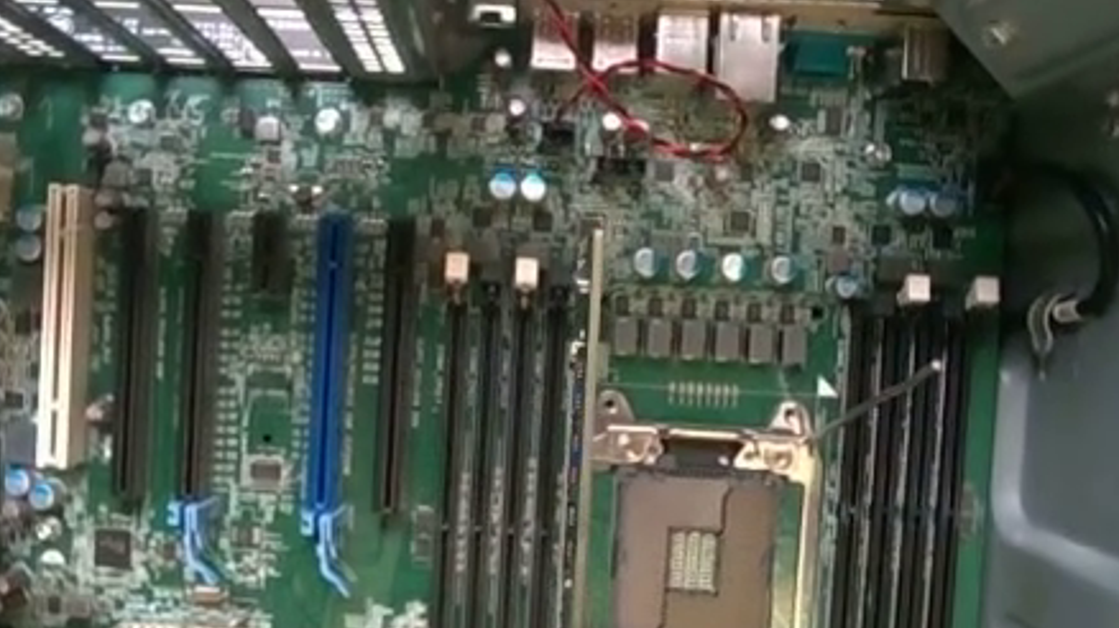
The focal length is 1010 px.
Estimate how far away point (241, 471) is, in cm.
31.7
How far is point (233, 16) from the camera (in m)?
0.25
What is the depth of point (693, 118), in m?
0.31
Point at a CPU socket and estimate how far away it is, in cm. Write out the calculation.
Pixel: (698, 560)
Endpoints: (611, 555), (815, 565)
Apparent size = sqrt((815 - 611)^2 + (565 - 555)^2) = 204 px
Actual size: about 6.4 cm
Distance from the camera = focal length * actual size / apparent size = 1010 * 6.4 / 204 = 31.7 cm
